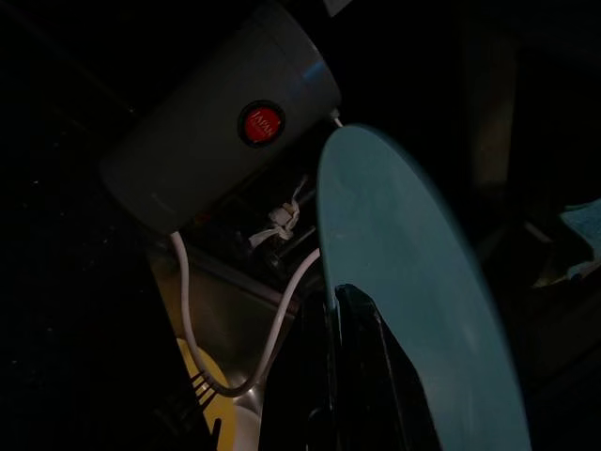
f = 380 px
The grey canister at (x=221, y=132): more than 70 centimeters from the lens or not? Return a boolean.
Answer: False
Say the depth of pixel (x=223, y=110).
Answer: Its depth is about 35 centimeters.
What's the z-distance of pixel (x=306, y=303) from the camera?
Answer: Roughly 10 centimeters.
Can you see whether pixel (x=408, y=263) or pixel (x=257, y=13) is farther from the camera?
Answer: Pixel (x=257, y=13) is further away.
Determine the distance from pixel (x=242, y=274) to the grey canister at (x=221, y=132).
Answer: Around 30 centimeters, point to point.
From this vantage point, how far off is pixel (x=192, y=349)?
Answer: Roughly 48 centimeters from the viewpoint.
Estimate how far from the lens pixel (x=255, y=241) is.
Answer: Its depth is about 58 centimeters.
Estimate the distance that separates pixel (x=192, y=349) and pixel (x=408, y=263).
Answer: Around 37 centimeters.
